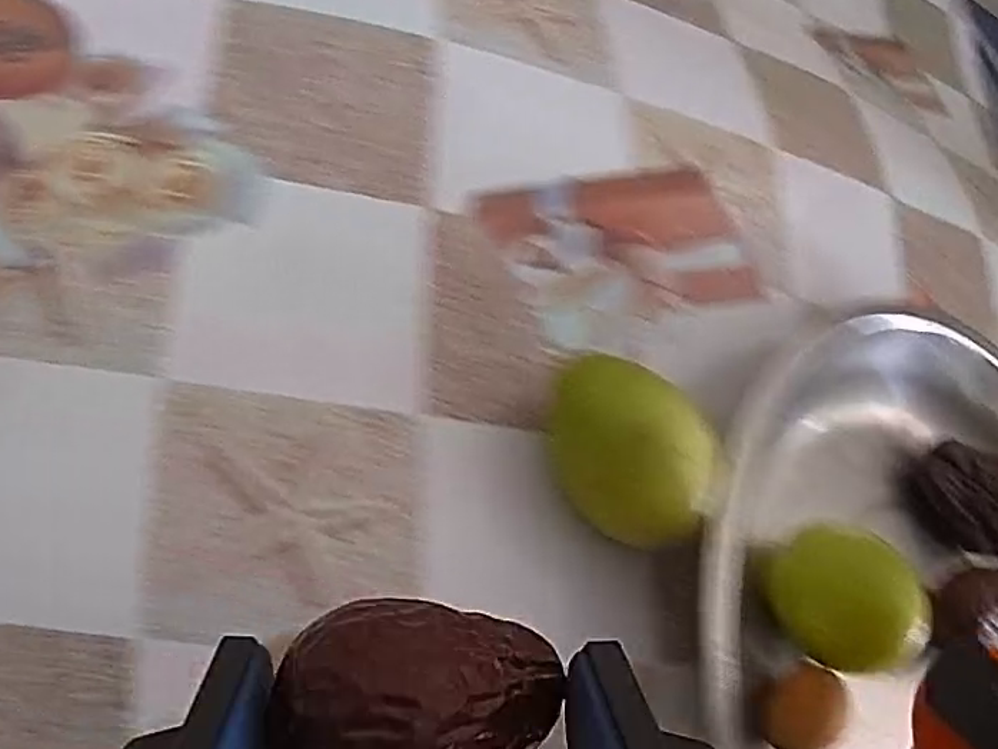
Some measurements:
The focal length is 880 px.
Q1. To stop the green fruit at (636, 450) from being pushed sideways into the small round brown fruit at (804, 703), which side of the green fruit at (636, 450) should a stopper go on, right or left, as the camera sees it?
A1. Right

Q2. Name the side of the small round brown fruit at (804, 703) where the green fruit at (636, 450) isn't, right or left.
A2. Right

